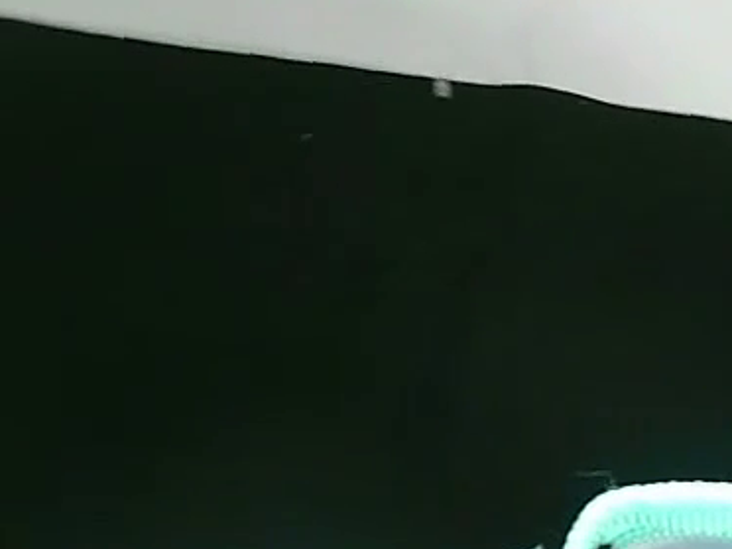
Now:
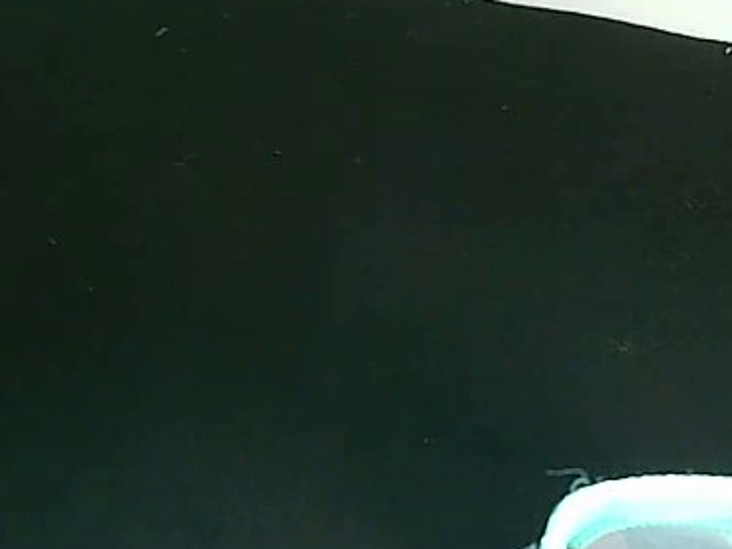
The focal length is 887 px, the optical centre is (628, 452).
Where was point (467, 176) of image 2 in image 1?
[588, 274]
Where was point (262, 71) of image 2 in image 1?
[393, 174]
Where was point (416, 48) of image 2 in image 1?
[540, 151]
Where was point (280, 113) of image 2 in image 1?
[409, 214]
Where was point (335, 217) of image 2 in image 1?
[460, 315]
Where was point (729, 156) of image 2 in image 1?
out of view
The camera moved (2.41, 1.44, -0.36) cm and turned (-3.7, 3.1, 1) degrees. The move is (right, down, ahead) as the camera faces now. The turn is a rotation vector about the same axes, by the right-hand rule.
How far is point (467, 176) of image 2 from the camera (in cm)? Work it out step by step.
In image 1: (588, 274)
Lens distortion: small
With the camera's turn undone = (588, 274) rotated by (3.7, -3.1, -1) degrees = (535, 214)
Disparity in x = 535 - 467 = 68 px
Pixels from centre = 535 - 628 = -93 px
Depth = (focal length · move right - pixels from centre · move ahead) / disparity = (887 · 2.41 - (-93) · (-0.36)) / 68 = (2137.67 - 33.48) / 68 = 2104.19 / 68 = 30.9 cm
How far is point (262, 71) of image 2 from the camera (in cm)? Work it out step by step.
In image 1: (393, 174)
Lens distortion: small
With the camera's turn undone = (393, 174) rotated by (3.7, -3.1, -1) degrees = (329, 109)
Disparity in x = 329 - 262 = 67 px
Pixels from centre = 329 - 628 = -299 px
Depth = (focal length · move right - pixels from centre · move ahead) / disparity = (887 · 2.41 - (-299) · (-0.36)) / 67 = (2137.67 - 107.64) / 67 = 2030.03 / 67 = 30.3 cm
